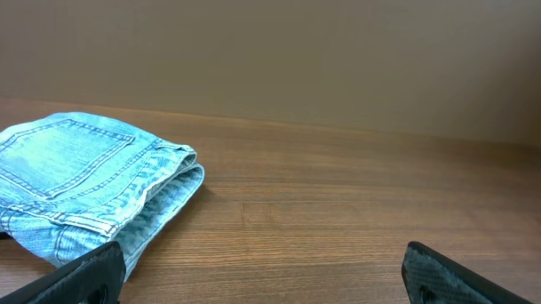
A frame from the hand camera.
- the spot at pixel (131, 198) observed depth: 0.278 metres
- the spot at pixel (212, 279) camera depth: 0.279 metres
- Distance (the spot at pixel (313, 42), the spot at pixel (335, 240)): 0.387 metres
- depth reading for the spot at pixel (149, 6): 0.487 metres
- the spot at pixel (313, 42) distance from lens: 0.567 metres
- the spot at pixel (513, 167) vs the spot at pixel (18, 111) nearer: the spot at pixel (18, 111)
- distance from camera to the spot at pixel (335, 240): 0.357 metres
